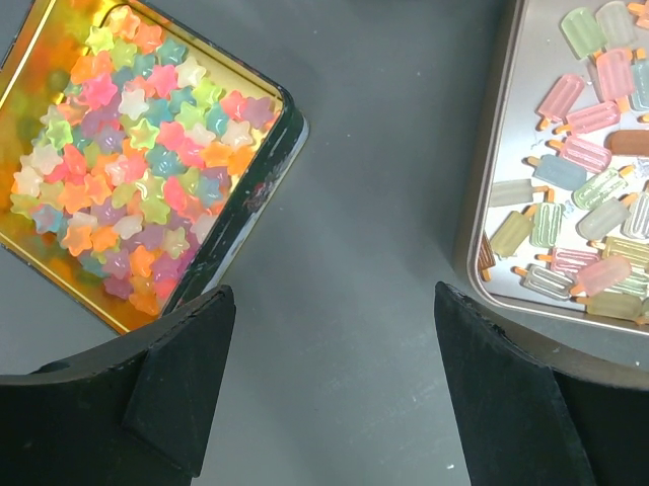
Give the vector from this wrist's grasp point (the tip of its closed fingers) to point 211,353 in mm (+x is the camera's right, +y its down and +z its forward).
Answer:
(-38, 15, -26)

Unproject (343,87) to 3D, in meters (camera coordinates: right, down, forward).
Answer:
(0.009, -0.101, 0.256)

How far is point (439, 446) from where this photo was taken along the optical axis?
25.5cm

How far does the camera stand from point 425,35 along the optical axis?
0.246 metres

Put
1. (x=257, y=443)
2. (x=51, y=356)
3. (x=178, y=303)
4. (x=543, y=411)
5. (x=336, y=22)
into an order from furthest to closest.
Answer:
(x=51, y=356), (x=257, y=443), (x=336, y=22), (x=178, y=303), (x=543, y=411)

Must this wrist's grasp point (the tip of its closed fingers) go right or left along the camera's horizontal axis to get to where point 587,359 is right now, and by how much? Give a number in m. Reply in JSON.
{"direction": "right", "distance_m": 0.051}

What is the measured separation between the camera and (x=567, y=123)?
0.765ft

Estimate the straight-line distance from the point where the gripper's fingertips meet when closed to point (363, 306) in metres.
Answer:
0.114

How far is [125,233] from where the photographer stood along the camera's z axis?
0.267 meters

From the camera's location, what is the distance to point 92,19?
0.267 m

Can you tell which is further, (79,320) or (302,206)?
(79,320)

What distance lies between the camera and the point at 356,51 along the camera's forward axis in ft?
0.831

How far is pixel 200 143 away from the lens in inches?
10.23

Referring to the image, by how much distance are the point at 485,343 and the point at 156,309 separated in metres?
0.232

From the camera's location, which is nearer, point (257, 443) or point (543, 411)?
point (543, 411)

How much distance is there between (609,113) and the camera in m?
0.229

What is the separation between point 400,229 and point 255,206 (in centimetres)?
9.3

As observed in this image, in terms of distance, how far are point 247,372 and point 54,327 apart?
157 mm

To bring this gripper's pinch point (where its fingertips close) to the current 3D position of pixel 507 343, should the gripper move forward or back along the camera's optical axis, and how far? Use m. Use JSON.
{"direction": "back", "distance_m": 0.060}

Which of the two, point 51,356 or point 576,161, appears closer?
point 576,161

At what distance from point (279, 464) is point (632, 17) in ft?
1.165

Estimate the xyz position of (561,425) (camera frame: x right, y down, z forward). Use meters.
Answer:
(0.039, 0.030, 0.065)

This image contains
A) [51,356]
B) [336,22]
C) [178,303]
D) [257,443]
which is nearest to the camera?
[178,303]

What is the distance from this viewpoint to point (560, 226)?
235 mm

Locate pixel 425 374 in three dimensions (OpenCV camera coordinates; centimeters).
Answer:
(6.2, 8.4, 25.5)

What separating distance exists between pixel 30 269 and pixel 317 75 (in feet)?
0.855

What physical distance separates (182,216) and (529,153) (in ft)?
0.733
